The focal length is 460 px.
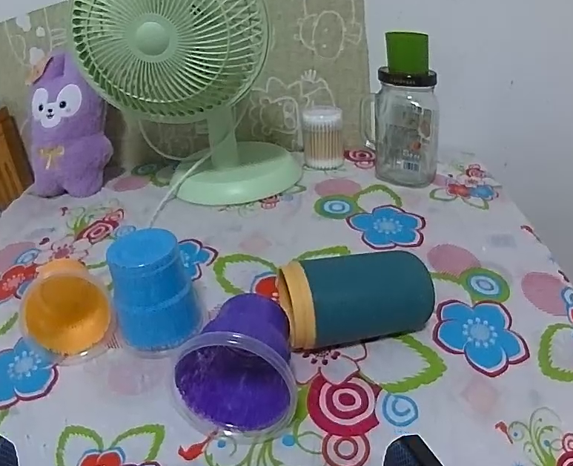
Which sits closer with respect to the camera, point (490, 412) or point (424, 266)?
point (490, 412)

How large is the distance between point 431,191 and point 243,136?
11.53 inches

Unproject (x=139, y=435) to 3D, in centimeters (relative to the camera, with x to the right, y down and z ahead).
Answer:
(-9.4, 13.1, 26.6)

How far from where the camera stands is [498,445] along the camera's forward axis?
0.247 metres

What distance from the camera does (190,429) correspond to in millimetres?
270

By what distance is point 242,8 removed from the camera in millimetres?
409

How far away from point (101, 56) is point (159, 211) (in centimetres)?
20.4

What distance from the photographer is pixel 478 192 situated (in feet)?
1.813

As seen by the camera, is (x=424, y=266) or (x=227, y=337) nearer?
(x=227, y=337)

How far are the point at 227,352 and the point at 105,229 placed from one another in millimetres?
299

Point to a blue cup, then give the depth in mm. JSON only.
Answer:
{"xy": [152, 292], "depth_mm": 307}

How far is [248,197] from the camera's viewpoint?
1.796ft

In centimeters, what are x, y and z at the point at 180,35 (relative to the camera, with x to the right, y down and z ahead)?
(-9.4, -19.7, 41.0)

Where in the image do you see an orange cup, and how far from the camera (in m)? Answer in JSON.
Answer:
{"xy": [64, 307], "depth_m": 0.347}

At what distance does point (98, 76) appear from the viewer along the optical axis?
1.515ft

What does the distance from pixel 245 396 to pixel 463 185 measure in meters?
0.425

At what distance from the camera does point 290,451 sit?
25.5 cm

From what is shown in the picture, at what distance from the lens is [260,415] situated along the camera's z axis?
27.0cm

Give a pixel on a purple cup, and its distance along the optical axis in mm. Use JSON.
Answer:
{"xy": [237, 371], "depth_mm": 288}

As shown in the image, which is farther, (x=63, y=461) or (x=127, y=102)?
(x=127, y=102)
